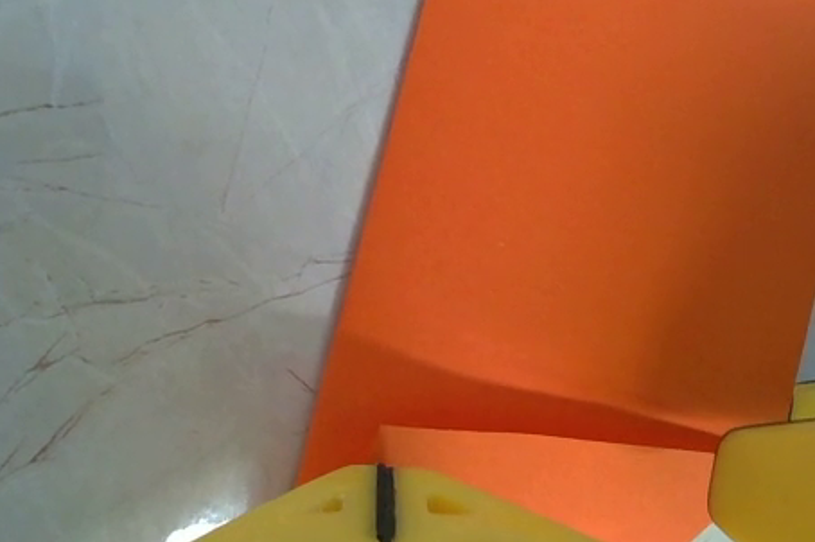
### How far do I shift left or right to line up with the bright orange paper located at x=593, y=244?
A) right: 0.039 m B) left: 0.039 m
A)

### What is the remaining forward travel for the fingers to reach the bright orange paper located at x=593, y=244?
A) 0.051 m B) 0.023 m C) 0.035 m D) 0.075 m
A)

